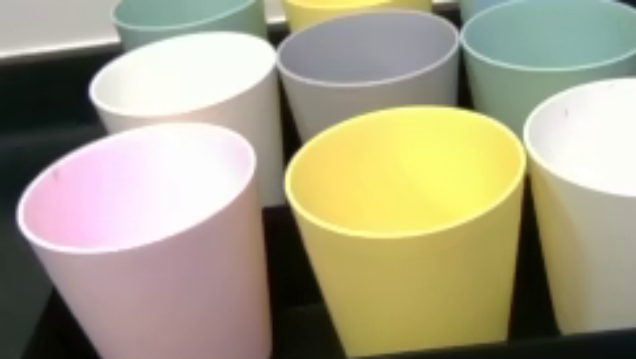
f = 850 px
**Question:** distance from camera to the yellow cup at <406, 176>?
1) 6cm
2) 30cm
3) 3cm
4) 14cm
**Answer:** 2

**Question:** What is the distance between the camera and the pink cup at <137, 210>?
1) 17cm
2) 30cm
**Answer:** 2

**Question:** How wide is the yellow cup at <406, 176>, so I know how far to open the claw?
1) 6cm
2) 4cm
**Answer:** 1

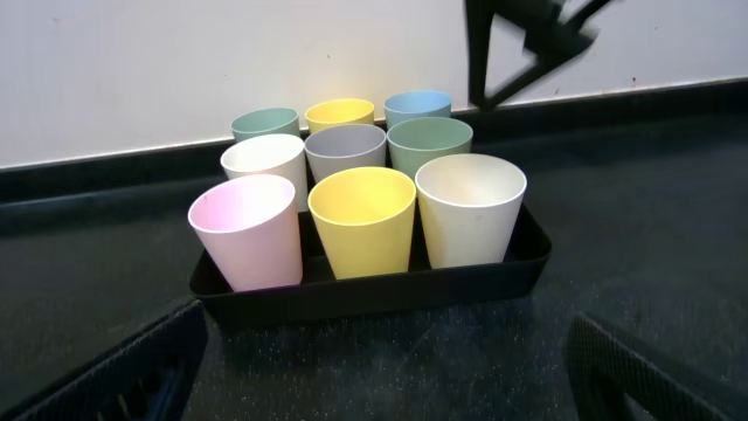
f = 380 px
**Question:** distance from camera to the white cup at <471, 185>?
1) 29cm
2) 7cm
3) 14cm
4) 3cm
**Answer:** 1

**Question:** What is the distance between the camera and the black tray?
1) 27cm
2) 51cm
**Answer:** 1

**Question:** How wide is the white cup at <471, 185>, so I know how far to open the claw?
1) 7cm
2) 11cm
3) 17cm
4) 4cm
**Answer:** 1

